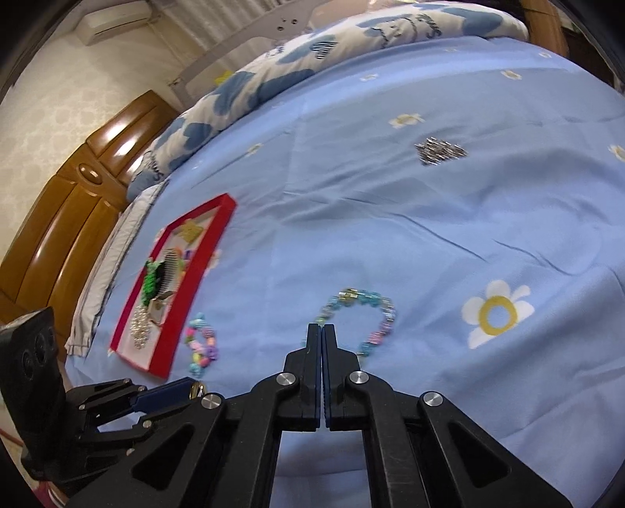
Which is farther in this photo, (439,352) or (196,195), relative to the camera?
(196,195)

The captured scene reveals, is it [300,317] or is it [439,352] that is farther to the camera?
[300,317]

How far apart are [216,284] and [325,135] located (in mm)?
280

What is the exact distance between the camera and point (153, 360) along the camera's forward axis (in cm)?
20.5

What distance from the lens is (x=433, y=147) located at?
224 mm

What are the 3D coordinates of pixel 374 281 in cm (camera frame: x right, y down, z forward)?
(4.1, 0.9, 17.1)

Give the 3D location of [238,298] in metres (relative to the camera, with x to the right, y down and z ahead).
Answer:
(-0.080, 0.030, 0.233)

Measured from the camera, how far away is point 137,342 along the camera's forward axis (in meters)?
0.286

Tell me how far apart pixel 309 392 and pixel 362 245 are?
0.454 ft

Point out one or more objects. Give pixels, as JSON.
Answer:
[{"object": "pastel bead bracelet", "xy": [385, 312]}]

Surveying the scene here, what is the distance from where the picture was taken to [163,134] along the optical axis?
2.840 ft

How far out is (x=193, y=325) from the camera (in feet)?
0.780

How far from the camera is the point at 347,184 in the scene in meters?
0.254

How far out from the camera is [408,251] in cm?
17.0

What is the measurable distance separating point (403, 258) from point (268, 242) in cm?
15.0

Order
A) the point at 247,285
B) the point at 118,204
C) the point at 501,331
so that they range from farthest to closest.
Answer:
the point at 118,204 > the point at 247,285 > the point at 501,331

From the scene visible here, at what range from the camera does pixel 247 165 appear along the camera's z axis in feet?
1.422

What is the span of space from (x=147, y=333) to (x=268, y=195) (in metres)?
0.275
